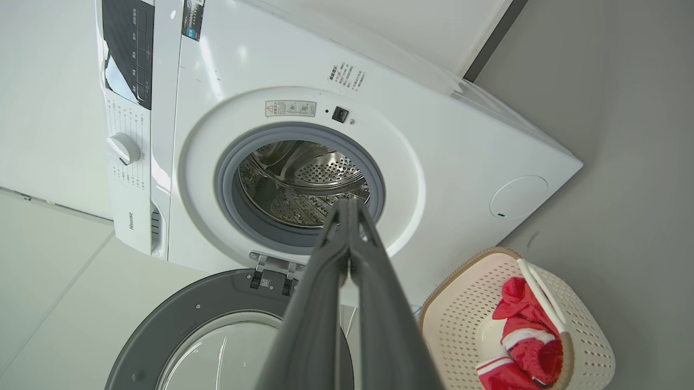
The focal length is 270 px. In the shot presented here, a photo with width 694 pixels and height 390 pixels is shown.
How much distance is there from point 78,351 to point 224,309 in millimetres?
801

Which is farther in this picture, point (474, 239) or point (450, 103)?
point (474, 239)

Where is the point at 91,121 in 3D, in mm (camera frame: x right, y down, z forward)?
(-1025, -292, 1051)

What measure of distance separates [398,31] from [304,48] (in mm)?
633

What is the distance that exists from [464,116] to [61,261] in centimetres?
160.9

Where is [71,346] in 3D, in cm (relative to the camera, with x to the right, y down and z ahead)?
(-95.5, 54.4, 88.3)

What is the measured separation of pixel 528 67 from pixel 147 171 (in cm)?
97.1

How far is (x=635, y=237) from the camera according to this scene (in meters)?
0.403

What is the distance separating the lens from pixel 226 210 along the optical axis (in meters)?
0.578

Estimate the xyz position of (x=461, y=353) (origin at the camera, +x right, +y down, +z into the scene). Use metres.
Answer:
(0.261, 0.359, 0.583)

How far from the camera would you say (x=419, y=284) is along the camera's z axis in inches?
27.87

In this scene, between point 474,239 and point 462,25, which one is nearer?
point 474,239

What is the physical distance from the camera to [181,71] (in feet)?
1.273

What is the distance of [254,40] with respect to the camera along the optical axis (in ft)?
1.186

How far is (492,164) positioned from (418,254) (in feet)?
0.872

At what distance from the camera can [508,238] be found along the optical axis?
63.1cm

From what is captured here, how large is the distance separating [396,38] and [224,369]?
1.016m

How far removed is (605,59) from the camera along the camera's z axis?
52.8 centimetres

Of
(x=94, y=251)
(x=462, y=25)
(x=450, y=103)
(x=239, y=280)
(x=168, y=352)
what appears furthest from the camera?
(x=94, y=251)

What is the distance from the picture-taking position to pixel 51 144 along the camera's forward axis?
111.4cm

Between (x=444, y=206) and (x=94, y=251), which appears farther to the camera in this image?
(x=94, y=251)

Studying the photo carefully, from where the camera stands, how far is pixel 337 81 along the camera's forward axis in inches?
15.44

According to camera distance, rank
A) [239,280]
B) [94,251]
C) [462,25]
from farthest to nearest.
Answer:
[94,251], [462,25], [239,280]
